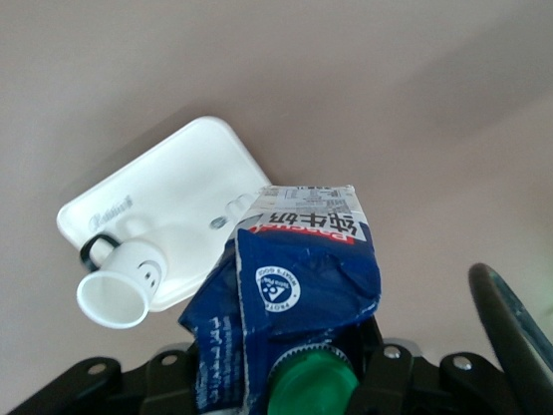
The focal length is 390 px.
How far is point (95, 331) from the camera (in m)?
0.666
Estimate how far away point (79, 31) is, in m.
0.458
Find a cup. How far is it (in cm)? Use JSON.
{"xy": [116, 294], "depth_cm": 56.0}
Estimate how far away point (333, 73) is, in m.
0.472
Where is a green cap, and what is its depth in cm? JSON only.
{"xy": [313, 382], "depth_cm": 11.8}
